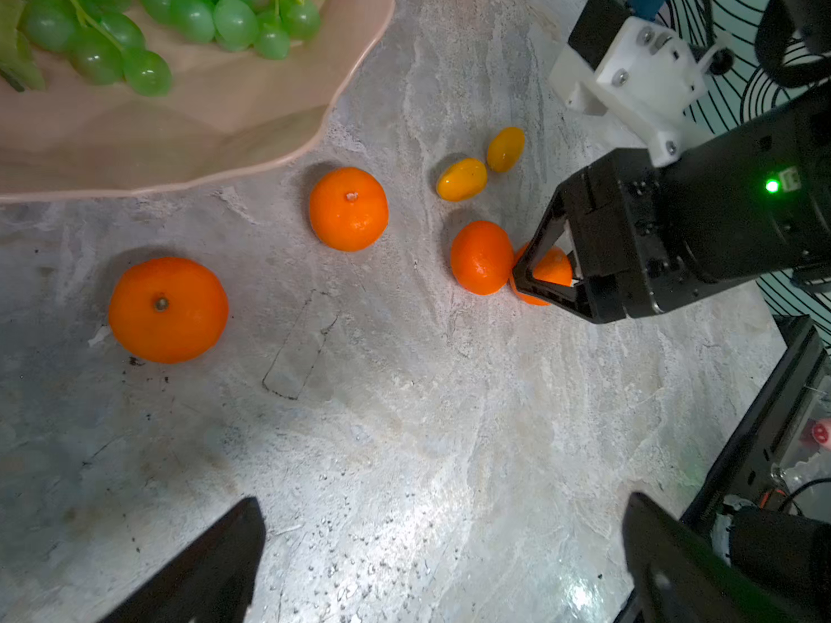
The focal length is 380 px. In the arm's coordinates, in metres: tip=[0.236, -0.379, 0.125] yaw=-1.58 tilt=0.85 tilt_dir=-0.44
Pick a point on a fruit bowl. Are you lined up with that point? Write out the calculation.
Fruit bowl: at (70, 141)
Going straight down, the gripper lands at: (344, 464)
Offset right in the image ≈ -0.125 m
Offset up in the image ≈ 0.124 m
Image right, in the arm's axes = (cos(yaw), sin(yaw)) = (cos(-1.58), sin(-1.58)) = (-0.009, -1.000)
Image up, in the arm's axes = (-sin(yaw), cos(yaw)) = (1.000, -0.009)
Move = offset right · image right + offset up · image up = -0.125 · (-0.009, -1.000) + 0.124 · (1.000, -0.009) = (0.125, 0.124) m
Target = tip + move = (0.236, -0.379) + (0.125, 0.124) = (0.361, -0.255) m
Length of the move = √(0.125² + 0.124²) = 0.176 m
Lined up (within 0.02 m)? 0.176 ≥ 0.02, so no
